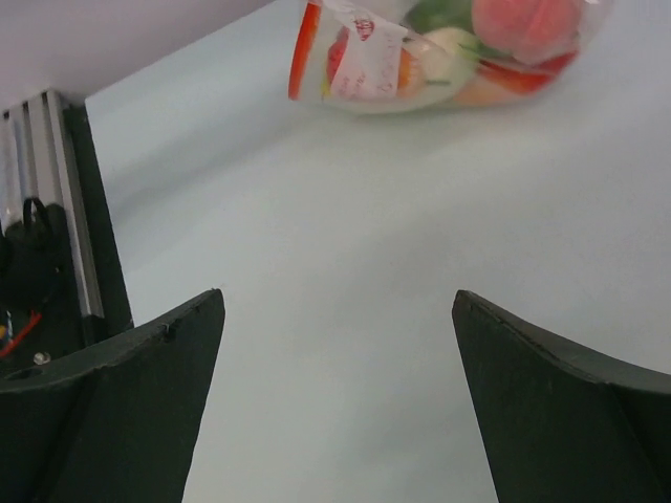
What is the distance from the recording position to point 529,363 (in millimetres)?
88

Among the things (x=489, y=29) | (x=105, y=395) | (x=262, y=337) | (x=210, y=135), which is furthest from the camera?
(x=210, y=135)

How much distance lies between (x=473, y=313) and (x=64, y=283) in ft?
1.450

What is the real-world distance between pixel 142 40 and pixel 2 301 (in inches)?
15.46

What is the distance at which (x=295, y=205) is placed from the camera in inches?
16.40

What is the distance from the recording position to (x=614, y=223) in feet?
1.118

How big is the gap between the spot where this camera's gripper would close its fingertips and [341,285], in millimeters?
222

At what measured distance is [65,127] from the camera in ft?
1.806

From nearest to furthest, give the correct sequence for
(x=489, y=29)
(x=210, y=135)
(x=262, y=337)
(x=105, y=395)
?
(x=105, y=395) → (x=489, y=29) → (x=262, y=337) → (x=210, y=135)

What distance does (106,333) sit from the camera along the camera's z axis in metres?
0.408

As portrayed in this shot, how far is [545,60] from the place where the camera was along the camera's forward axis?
1.067 feet

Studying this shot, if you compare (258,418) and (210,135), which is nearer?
(258,418)

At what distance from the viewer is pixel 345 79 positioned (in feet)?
1.122

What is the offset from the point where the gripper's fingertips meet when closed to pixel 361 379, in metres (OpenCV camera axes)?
(0.018, 0.086, 0.184)

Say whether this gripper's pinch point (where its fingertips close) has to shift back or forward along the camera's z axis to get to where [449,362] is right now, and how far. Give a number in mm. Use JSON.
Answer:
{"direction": "forward", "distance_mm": 176}

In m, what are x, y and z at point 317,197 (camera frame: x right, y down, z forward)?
(-0.023, -0.057, 0.415)

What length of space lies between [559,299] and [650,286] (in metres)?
0.068

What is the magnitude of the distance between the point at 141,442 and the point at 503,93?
0.380 m

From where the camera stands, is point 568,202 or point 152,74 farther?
point 152,74

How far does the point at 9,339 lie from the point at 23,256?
9.2 cm

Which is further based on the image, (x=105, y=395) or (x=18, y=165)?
(x=18, y=165)

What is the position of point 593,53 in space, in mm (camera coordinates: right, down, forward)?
(260, -206, 416)

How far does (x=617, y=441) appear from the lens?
6.1 cm

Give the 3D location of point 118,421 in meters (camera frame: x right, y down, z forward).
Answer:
(-0.044, 0.033, 0.080)

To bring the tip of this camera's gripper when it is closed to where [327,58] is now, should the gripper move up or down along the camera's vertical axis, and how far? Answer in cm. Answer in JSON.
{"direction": "up", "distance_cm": 17.8}

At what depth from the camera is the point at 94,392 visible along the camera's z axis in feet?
0.238

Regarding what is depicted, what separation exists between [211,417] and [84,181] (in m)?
0.346
